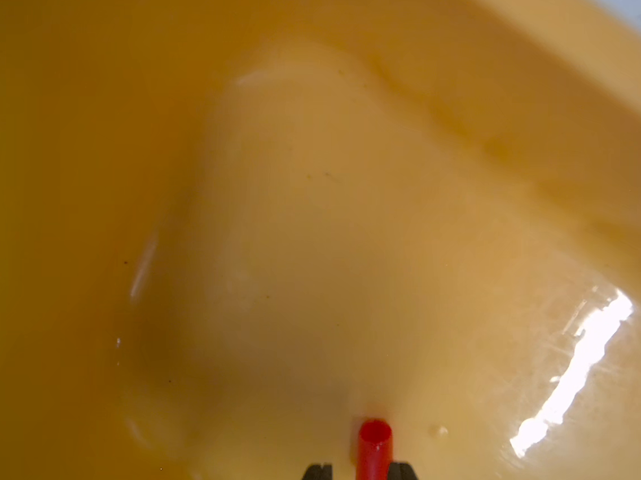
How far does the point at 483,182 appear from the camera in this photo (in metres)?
0.099

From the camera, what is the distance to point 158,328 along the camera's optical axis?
13.4 centimetres

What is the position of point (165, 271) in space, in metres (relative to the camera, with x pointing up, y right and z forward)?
(-0.010, -0.050, 0.130)

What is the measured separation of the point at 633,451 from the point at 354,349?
0.088 metres

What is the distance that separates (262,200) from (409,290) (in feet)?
0.167

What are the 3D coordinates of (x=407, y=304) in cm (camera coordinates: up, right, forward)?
(-1.8, 2.7, 11.1)

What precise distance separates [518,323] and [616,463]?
0.052m

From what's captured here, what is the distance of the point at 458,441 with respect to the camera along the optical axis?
0.375 feet

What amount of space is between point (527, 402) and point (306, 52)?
11.3cm

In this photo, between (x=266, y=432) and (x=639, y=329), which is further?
(x=266, y=432)

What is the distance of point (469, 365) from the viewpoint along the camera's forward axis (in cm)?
10.9

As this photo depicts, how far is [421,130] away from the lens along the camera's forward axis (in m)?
0.101

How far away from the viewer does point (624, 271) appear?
0.303 ft

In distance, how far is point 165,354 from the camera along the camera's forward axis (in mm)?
136

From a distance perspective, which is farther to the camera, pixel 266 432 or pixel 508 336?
pixel 266 432

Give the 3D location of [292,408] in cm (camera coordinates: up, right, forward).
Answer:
(-5.5, -0.9, 12.9)

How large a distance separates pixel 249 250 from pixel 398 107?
0.196 feet

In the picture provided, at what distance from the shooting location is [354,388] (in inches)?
4.76

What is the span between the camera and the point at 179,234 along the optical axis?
0.126m

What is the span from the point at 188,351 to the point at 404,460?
0.266ft
